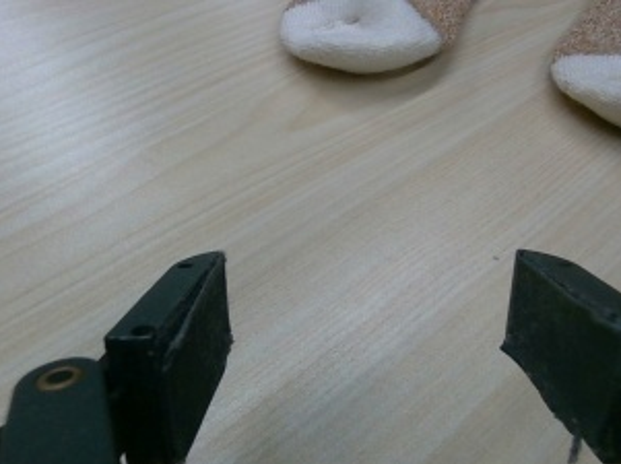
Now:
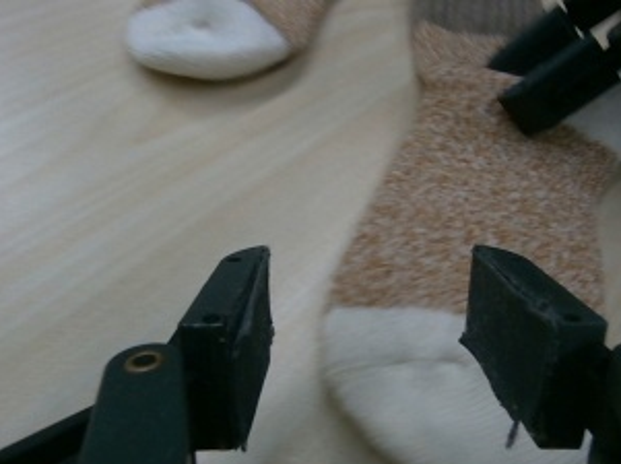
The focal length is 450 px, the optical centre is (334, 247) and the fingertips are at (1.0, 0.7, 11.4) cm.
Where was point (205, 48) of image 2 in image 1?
[365, 41]
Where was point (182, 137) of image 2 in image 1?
[333, 127]
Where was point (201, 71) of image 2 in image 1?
[355, 64]
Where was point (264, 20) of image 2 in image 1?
[419, 15]
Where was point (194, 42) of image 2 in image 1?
[353, 35]
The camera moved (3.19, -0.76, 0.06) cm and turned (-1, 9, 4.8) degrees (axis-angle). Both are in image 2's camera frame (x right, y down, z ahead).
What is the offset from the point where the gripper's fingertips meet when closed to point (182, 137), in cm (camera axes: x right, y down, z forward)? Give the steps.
In image 1: (333, 127)
Lens distortion: small
With the camera's turn undone = (333, 127) rotated by (1, -9, -4.8) degrees = (251, 120)
Shift in x = 251 - 182 = 69 px
Pixels from centre = 251 - 334 = -83 px
Depth = (focal length × move right - pixels from centre × move ahead) / shift = (450 × 3.19 - (-83) × 0.06) / 69 = (1435.5 - (-4.98)) / 69 = 1440.48 / 69 = 20.9 cm
Right of the camera = (x - centre x) × depth / focal length = (182 - 334) × 20.9 / 450 = -7.1 cm
Down from the camera = (y - centre y) × depth / focal length = (137 - 247) × 20.9 / 450 = -5.1 cm
From the fingertips = (right, down, depth) - fingertips = (-7.1, -5.1, 20.9) - (1.0, 0.7, 11.4) = (-8.1, -5.8, 9.5) cm
Would closing now pinch that exact spot? no
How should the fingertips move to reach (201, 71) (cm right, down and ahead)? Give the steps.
In image 1: (355, 64)
Lens distortion: small
With the camera's turn undone = (355, 64) rotated by (1, -9, -4.8) degrees = (268, 55)
Shift in x = 268 - 201 = 67 px
Pixels from centre = 268 - 334 = -66 px
Depth = (focal length × move right - pixels from centre × move ahead) / shift = (450 × 3.19 - (-66) × 0.06) / 67 = (1435.5 - (-3.96)) / 67 = 1439.46 / 67 = 21.5 cm
Right of the camera = (x - centre x) × depth / focal length = (201 - 334) × 21.5 / 450 = -6.4 cm
Down from the camera = (y - centre y) × depth / focal length = (71 - 247) × 21.5 / 450 = -8.4 cm
From the fingertips = (right, down, depth) - fingertips = (-6.4, -8.4, 21.5) - (1.0, 0.7, 11.4) = (-7.4, -9.1, 10.1) cm
Would closing now pinch that exact spot? no
